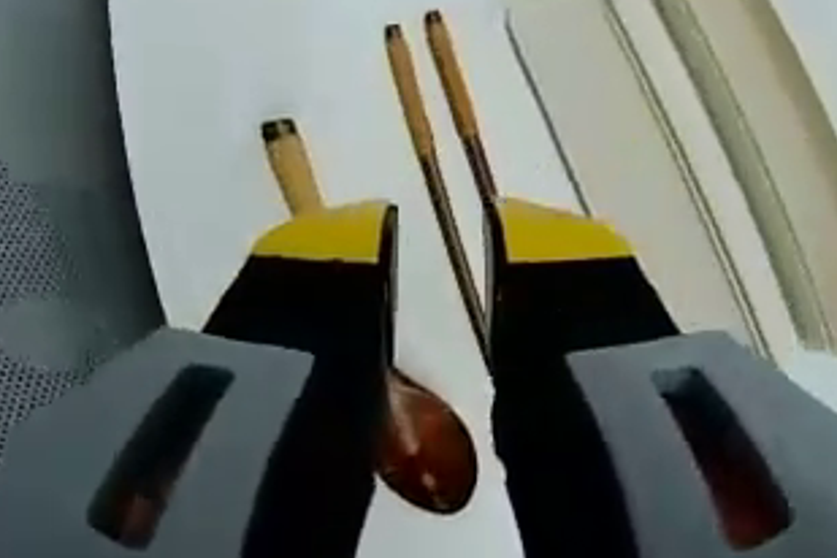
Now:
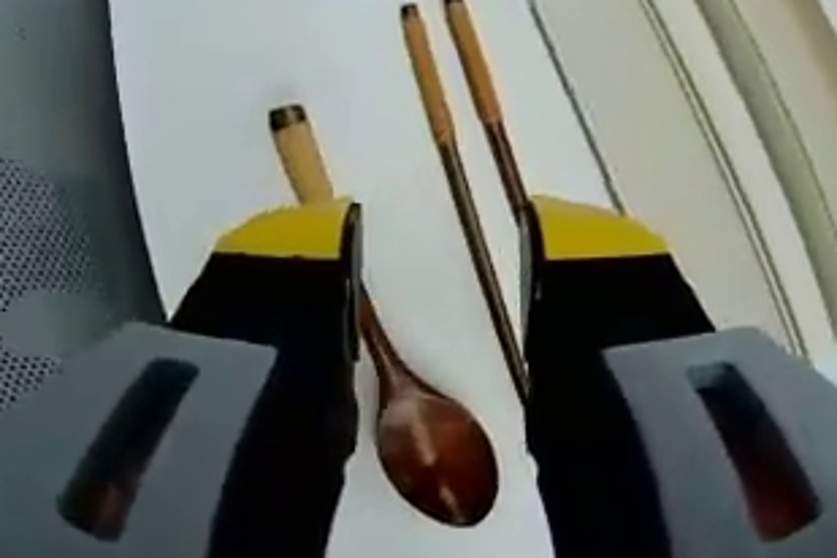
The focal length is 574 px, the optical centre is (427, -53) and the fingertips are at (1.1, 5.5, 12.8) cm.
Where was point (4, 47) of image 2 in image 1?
[5, 59]
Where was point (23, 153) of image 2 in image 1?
[17, 162]
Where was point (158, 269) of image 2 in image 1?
[155, 275]
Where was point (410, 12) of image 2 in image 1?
[393, 32]
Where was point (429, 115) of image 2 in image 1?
[411, 128]
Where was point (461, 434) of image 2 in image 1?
[442, 425]
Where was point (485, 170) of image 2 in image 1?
[462, 180]
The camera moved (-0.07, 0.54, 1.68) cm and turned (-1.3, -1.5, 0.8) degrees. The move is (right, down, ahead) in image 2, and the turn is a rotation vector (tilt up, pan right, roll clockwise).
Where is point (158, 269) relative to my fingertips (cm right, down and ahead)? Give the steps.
In image 1: (155, 275)
Lens distortion: too large to triangulate
Estimated depth ≈ 18.3 cm
Right of the camera ≈ -10.7 cm
Down from the camera ≈ 12.8 cm
Offset = (right, down, depth) - fingertips = (-10.7, 12.8, 18.3) - (1.1, 5.5, 12.8) = (-11.8, 7.3, 5.5) cm
If I closed now, would that point be between the fingertips? no
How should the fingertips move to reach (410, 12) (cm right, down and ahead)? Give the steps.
In image 1: (393, 32)
Lens distortion: small
With the camera's turn undone = (393, 32) rotated by (1.3, 1.5, -0.8) degrees = (409, 19)
Shift in y = 19 - 12 = 7 px, too small to triangulate
Estimated depth ≈ 24.7 cm
Right of the camera = (x - centre x) × depth / focal length = (410 - 427) × 24.7 / 574 = -0.7 cm
Down from the camera = (y - centre y) × depth / focal length = (12 - (-53)) × 24.7 / 574 = 2.8 cm
Offset = (right, down, depth) - fingertips = (-0.7, 2.8, 24.7) - (1.1, 5.5, 12.8) = (-1.8, -2.7, 11.9) cm
If I closed now, would that point be between the fingertips? no
